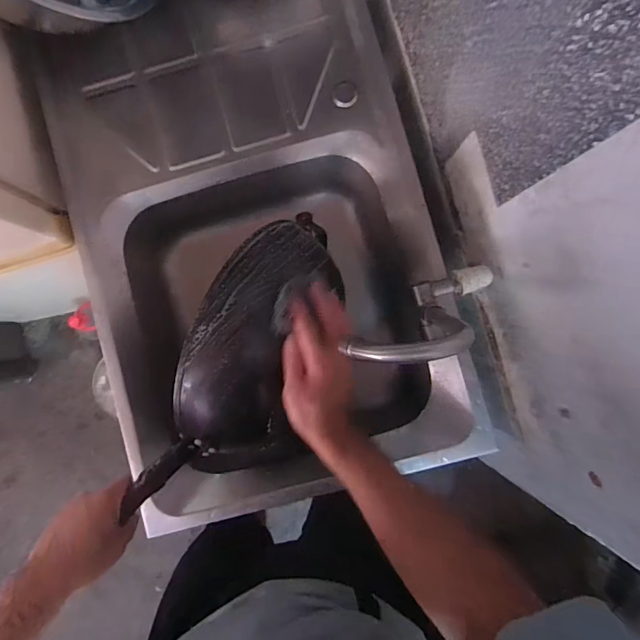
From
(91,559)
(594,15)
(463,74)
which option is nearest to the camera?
(594,15)

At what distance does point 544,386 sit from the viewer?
514 mm

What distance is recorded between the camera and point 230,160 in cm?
62.5

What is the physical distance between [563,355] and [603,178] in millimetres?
187

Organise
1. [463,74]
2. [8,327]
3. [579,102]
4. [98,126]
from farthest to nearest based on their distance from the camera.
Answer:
[8,327] > [98,126] > [463,74] > [579,102]

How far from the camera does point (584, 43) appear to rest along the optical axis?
31.5 cm

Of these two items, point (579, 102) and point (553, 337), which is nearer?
point (579, 102)

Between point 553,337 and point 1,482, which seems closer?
point 553,337

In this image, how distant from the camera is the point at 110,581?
135.4cm

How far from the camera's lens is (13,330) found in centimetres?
135.9

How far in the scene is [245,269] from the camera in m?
0.476

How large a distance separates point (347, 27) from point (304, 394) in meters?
0.543

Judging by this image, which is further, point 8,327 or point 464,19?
point 8,327

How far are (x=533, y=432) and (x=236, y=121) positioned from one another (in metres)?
0.592

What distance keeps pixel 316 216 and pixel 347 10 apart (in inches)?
12.35

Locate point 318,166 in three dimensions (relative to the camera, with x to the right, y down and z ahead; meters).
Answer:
(-0.004, -0.268, 0.734)

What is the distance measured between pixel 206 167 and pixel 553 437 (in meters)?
0.583

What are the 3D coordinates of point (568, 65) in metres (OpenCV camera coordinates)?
(0.187, -0.194, 0.335)

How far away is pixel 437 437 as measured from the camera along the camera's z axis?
647 millimetres

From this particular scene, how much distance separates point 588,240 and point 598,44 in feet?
0.477

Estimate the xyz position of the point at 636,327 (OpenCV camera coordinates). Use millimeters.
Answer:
(244, 4, 358)

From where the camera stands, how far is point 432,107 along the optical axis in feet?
1.931

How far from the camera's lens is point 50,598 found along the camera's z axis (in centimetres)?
38.7
